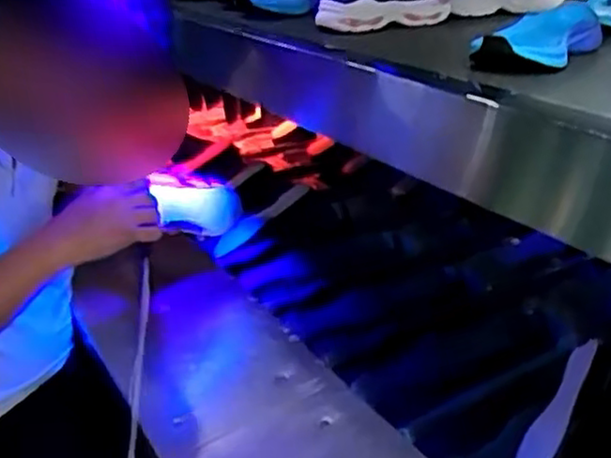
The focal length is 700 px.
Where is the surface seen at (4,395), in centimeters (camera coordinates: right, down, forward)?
(-41.3, 22.9, 105.5)

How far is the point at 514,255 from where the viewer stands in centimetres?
131.6

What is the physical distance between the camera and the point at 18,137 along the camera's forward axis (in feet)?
3.85

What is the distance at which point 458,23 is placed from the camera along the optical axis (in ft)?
3.63

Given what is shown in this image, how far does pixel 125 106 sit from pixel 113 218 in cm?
36.8

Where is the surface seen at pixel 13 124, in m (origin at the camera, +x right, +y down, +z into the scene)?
(-0.450, -0.166, 1.153)

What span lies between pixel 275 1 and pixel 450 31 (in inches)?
13.64

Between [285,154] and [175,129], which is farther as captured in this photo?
[285,154]

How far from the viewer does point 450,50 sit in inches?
42.25

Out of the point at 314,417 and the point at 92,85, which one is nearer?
the point at 314,417

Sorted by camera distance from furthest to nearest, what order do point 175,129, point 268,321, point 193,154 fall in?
point 193,154 > point 175,129 > point 268,321

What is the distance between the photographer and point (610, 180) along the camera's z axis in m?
0.46

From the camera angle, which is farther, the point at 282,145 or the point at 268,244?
the point at 282,145

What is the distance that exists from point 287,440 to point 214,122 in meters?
1.46

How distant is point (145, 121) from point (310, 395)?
62.0 cm

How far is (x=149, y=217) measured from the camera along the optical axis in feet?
3.13

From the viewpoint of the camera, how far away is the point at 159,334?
107.9cm

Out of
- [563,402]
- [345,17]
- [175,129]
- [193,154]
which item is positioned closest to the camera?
[563,402]

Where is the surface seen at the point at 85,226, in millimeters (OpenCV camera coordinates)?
(-273, -5, 931)

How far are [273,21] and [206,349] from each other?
514 mm

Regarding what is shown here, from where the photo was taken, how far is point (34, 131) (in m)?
1.17

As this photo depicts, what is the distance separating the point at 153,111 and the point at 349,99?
564 mm

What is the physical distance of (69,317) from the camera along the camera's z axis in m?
1.14
